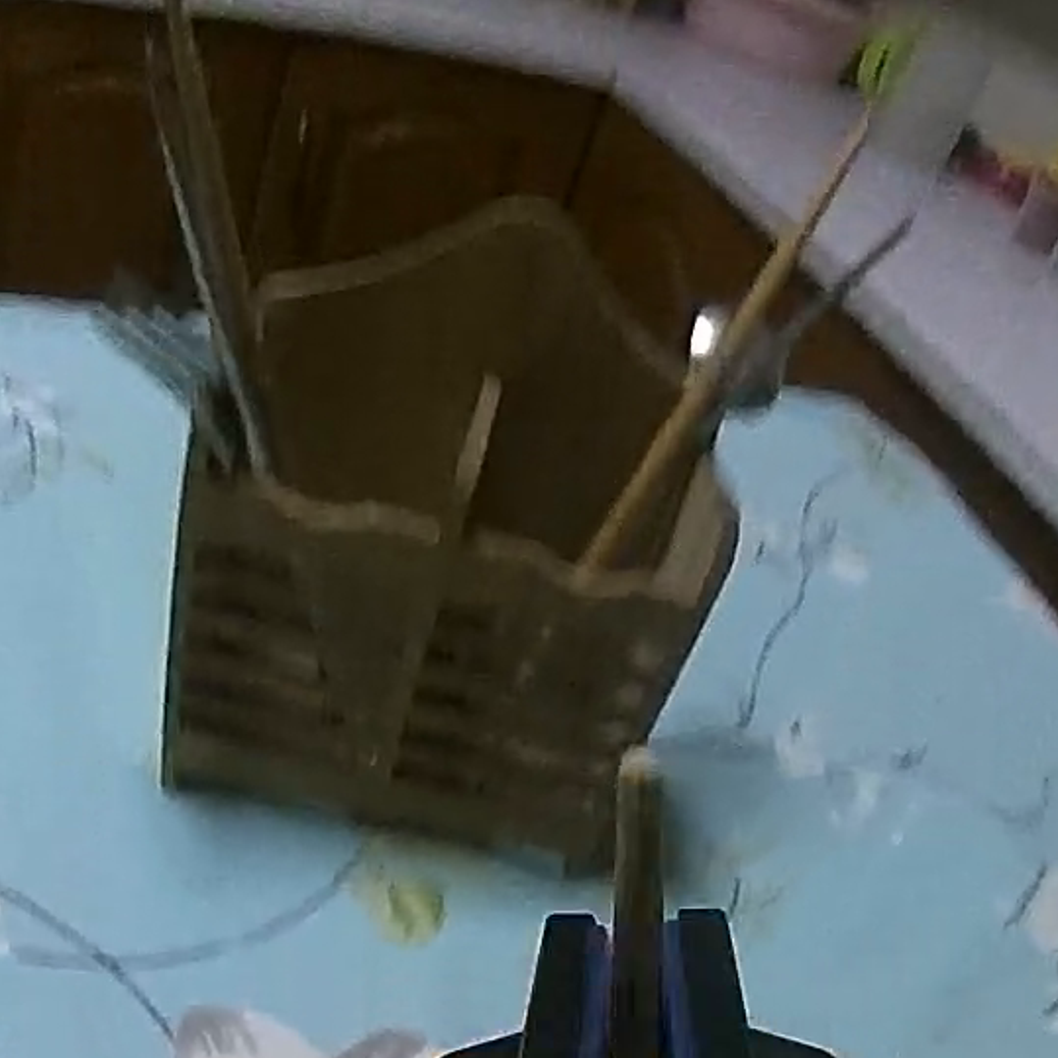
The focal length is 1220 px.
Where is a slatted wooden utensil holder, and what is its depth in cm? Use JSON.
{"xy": [389, 640], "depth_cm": 33.1}
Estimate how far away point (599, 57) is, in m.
1.28
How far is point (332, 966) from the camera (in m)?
0.33
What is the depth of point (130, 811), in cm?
34.7
